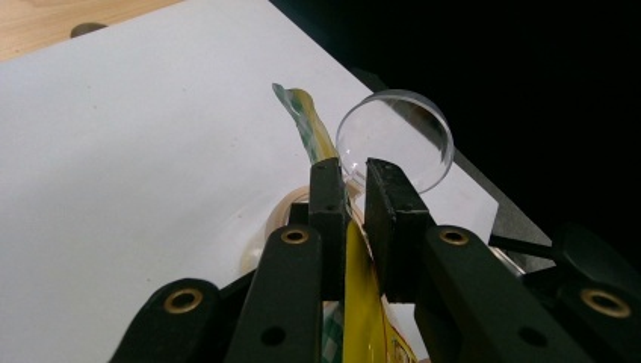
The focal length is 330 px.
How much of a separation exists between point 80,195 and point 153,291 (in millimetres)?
97

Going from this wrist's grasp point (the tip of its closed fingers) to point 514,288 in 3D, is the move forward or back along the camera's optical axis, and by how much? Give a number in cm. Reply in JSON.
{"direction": "back", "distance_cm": 5.3}

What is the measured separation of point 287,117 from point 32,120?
237 millimetres

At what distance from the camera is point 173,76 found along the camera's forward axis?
352mm

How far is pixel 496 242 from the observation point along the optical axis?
4.292 ft

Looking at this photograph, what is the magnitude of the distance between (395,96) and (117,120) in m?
0.255

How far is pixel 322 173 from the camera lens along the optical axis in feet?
0.339

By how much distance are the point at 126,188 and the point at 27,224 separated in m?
0.068

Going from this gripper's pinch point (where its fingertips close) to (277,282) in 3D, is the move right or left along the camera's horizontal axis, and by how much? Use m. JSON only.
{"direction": "left", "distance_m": 0.018}

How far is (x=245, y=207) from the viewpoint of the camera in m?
0.317

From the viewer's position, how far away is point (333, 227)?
8.0cm

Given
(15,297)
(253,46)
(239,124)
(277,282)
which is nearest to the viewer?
(277,282)

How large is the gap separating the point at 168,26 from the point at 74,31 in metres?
0.094

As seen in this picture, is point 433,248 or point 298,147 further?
point 298,147

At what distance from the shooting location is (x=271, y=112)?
386mm

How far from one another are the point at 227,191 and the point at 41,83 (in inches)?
7.36

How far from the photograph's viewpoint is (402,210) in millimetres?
79

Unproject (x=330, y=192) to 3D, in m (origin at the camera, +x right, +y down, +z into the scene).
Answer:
(0.003, 0.003, 0.090)

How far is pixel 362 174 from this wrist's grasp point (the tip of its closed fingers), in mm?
124

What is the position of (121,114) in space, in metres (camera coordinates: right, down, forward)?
(-0.188, -0.064, 0.307)

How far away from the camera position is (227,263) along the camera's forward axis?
286 mm

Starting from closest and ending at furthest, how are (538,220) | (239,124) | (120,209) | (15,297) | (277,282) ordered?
1. (277,282)
2. (15,297)
3. (120,209)
4. (239,124)
5. (538,220)

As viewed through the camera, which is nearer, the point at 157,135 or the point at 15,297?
the point at 15,297

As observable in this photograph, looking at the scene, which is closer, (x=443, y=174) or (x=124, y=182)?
(x=443, y=174)

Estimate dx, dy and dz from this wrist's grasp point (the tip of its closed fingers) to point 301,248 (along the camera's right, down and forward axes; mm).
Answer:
(-14, 12, -42)

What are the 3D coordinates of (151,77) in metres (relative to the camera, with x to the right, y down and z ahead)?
(-0.175, -0.108, 0.339)

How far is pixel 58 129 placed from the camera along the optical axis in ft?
0.910
